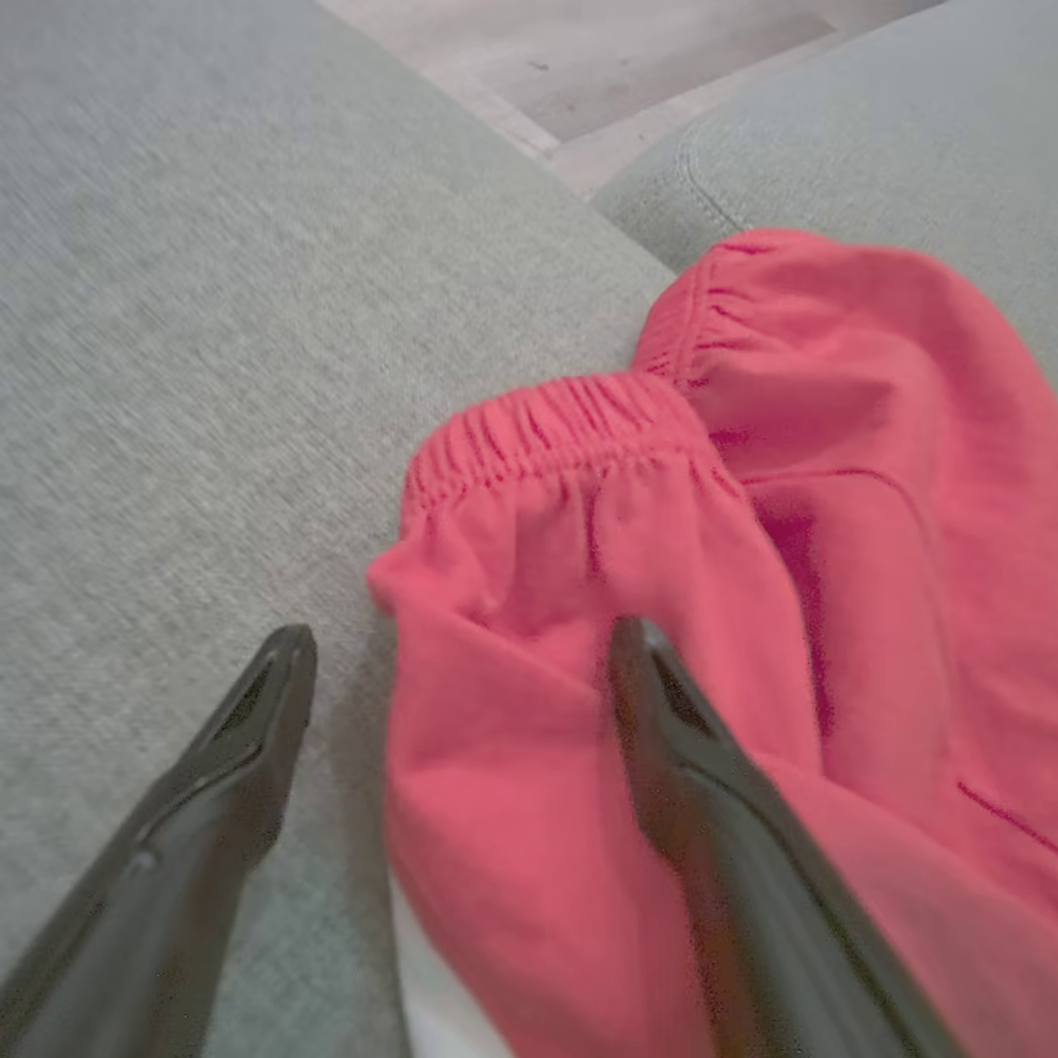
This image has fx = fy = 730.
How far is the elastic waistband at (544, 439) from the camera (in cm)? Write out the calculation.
Real size ≈ 4.7 cm
Edges: (410, 467), (689, 409)
Apparent size = √((689 - 410)² + (467 - 409)²) = 285 px
Depth = focal length × real size / apparent size = 730 × 4.7 / 285 = 12.0 cm
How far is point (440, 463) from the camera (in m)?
0.112
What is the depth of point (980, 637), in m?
0.120
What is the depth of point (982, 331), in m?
0.158
